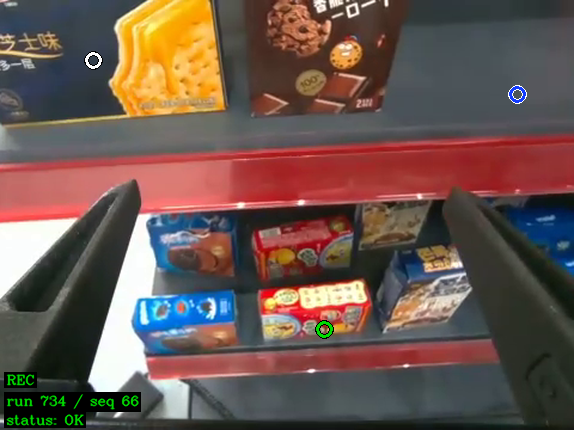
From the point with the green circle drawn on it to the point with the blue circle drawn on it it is 398 mm.
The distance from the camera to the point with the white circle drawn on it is 241 mm.
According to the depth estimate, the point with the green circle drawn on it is 581 mm from the camera.
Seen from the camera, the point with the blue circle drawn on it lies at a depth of 299 mm.
